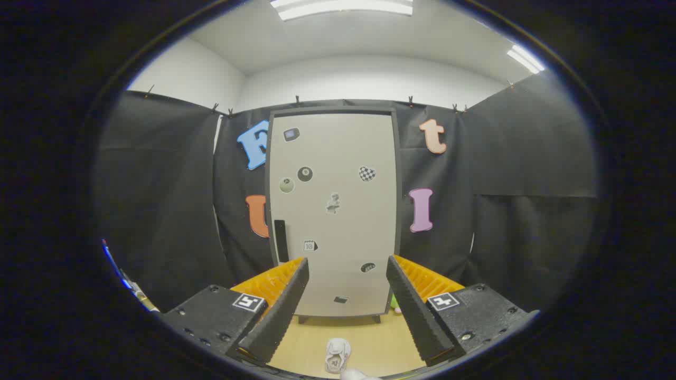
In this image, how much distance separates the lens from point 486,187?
82.8 centimetres

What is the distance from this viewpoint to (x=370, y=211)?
46.9 centimetres

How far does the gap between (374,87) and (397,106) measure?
34.1 cm

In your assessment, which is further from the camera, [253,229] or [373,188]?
[253,229]

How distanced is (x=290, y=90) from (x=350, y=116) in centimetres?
119.5

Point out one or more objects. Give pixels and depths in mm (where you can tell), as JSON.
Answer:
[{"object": "white shoe", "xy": [337, 354]}, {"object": "floor", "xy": [380, 343]}, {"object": "dark vertical handle", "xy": [280, 240], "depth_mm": 455}, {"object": "shoe cabinet", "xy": [332, 210], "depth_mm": 468}, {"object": "black cloth wall", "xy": [158, 210]}]

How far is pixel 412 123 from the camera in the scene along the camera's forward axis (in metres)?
1.026

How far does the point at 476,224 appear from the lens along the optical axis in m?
0.913

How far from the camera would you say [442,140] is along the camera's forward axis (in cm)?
100.1

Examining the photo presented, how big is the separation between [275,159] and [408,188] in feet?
2.823

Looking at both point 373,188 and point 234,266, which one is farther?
point 234,266

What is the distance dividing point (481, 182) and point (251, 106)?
1.975 meters

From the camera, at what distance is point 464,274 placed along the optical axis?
3.023 ft

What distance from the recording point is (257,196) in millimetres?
1045

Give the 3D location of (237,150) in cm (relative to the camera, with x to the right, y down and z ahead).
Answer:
(-77.5, -39.6, 106.5)

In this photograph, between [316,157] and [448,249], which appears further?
[448,249]

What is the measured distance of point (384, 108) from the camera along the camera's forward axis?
456 mm

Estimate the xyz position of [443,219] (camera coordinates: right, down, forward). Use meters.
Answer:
(0.691, 0.176, 1.037)
